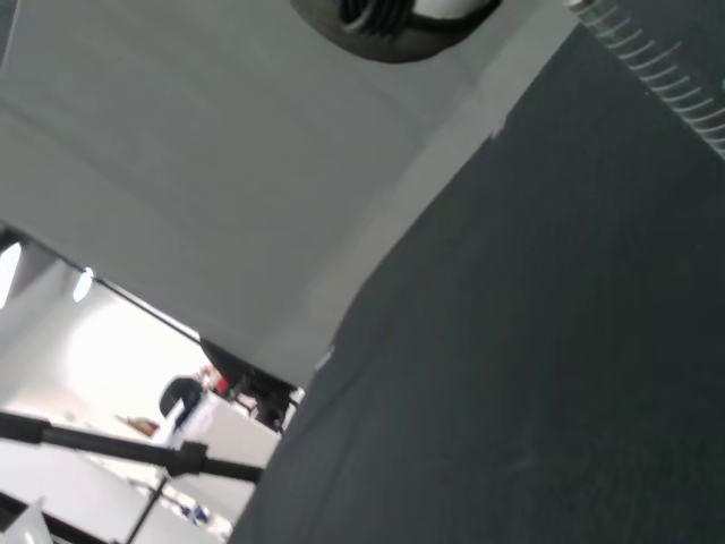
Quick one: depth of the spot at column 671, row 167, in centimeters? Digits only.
30.6

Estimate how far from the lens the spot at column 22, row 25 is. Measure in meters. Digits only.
1.636

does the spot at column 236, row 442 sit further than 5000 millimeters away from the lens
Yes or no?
No.

